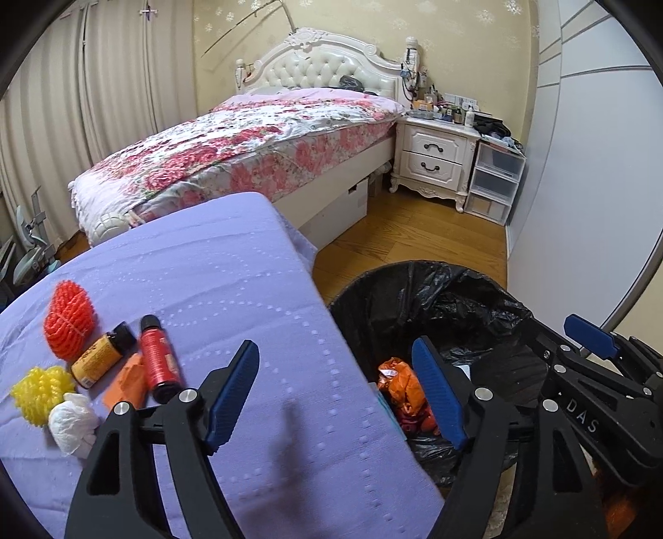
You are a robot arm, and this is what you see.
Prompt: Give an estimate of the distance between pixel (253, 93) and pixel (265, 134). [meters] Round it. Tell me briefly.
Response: A string stretched from pixel (253, 93) to pixel (265, 134) would measure 1.76 m.

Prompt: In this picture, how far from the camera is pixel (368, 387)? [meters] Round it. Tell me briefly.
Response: The estimated depth of pixel (368, 387) from the camera is 0.14 m.

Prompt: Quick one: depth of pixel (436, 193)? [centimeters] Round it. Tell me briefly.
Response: In this image, the depth of pixel (436, 193) is roughly 156 cm.

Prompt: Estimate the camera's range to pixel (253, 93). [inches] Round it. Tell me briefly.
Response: Pixel (253, 93) is at a depth of 71 in.

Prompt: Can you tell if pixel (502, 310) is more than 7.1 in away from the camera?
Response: yes

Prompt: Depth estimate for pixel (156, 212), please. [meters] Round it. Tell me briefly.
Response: From where the picture was taken, pixel (156, 212) is about 0.44 m away.

